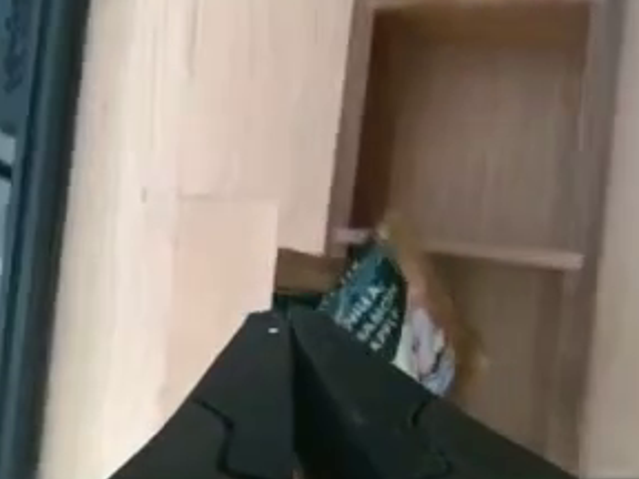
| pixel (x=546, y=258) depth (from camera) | 20.8 cm |
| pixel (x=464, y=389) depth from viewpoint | 23.8 cm |
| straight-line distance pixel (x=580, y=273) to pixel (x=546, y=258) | 1.0 cm |
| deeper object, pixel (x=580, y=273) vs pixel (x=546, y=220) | Pixel (x=546, y=220) |
